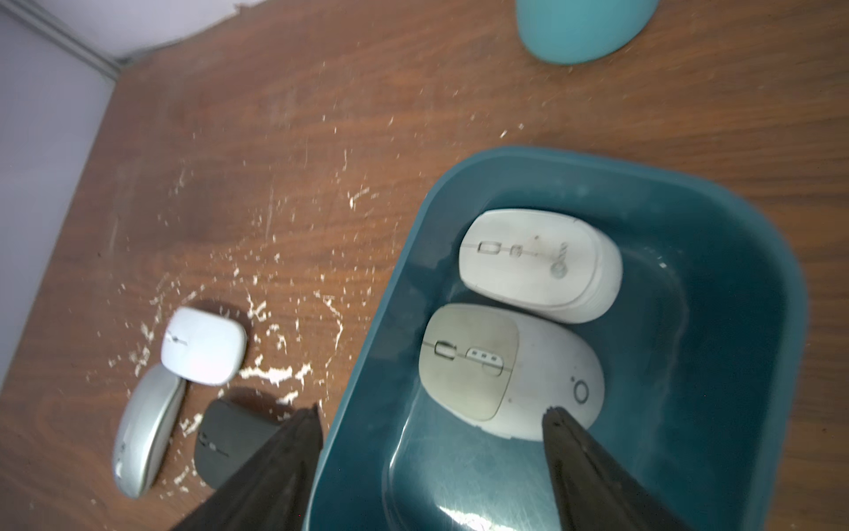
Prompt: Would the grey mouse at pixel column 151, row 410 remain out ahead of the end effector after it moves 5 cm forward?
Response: yes

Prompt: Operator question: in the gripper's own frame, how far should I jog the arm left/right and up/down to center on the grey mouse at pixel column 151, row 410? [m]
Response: left 0.259 m, down 0.155 m

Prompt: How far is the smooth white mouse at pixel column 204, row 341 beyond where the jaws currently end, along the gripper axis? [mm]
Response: 150 mm

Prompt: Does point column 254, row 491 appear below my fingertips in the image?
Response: yes

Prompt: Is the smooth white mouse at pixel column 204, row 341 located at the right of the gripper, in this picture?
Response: no

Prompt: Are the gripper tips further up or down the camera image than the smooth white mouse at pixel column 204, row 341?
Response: down

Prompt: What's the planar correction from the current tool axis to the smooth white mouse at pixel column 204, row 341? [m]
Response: left 0.207 m, down 0.100 m

